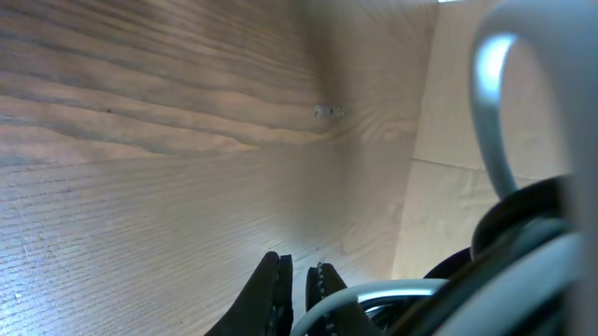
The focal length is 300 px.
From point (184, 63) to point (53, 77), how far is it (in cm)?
8.1

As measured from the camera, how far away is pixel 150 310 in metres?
0.236

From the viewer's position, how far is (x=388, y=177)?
69.4cm

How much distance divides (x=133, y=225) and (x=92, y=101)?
87 millimetres

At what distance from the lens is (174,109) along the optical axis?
0.720 feet

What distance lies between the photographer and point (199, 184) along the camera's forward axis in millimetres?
251

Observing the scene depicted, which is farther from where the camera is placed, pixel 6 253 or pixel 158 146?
pixel 158 146

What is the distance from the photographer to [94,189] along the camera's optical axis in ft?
0.608

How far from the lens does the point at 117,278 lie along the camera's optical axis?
8.20 inches

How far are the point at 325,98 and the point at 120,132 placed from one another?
258 mm

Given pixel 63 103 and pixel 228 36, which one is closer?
pixel 63 103

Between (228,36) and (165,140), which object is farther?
(228,36)

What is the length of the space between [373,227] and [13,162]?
0.618 metres

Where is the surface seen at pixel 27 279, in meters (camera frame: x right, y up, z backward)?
(-0.151, -0.061, -0.166)

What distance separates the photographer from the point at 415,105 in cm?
76.7

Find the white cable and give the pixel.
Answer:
(374, 288)

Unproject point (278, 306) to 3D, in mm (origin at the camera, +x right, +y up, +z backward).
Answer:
(-6, -36, -79)

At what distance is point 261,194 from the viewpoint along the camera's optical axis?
0.323m
